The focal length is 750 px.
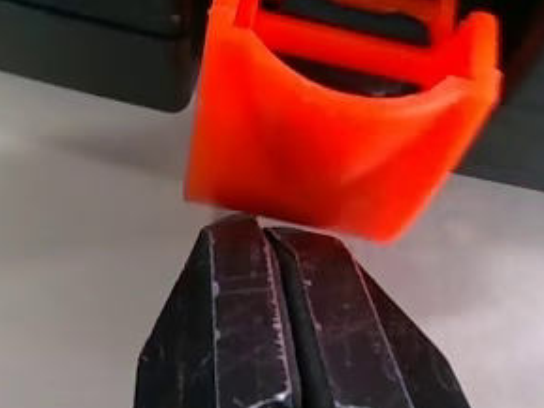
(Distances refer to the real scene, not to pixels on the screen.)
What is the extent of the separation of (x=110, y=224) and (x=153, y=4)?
0.033m

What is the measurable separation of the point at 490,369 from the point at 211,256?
45 mm

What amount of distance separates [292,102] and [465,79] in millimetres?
16

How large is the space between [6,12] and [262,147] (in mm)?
35

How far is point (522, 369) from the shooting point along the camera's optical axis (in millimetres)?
103

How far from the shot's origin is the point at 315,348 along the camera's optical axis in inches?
2.65

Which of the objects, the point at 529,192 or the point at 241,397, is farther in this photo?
the point at 529,192

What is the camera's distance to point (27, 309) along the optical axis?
0.096 metres

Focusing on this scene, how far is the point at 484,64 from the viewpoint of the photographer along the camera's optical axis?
7.2cm

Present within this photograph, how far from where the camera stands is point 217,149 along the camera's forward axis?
8.3 cm

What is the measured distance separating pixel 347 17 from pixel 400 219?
2.4cm

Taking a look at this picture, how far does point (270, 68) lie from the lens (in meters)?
0.070

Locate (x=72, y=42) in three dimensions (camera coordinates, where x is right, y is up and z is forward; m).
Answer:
(-0.024, 0.020, 0.090)

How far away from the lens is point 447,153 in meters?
0.076

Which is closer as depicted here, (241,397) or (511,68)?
(241,397)

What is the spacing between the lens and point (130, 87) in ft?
0.324

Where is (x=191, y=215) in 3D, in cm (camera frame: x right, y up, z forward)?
(-1.1, -0.2, 10.0)

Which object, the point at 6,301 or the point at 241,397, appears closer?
the point at 241,397

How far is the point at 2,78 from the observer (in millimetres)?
108

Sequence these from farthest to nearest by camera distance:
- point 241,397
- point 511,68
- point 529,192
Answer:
point 529,192 → point 511,68 → point 241,397

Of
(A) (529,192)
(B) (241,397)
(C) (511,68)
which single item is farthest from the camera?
(A) (529,192)

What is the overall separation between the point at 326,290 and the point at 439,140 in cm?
1.8

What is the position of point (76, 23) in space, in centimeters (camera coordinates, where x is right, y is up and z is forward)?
(-2.2, 2.1, 8.4)
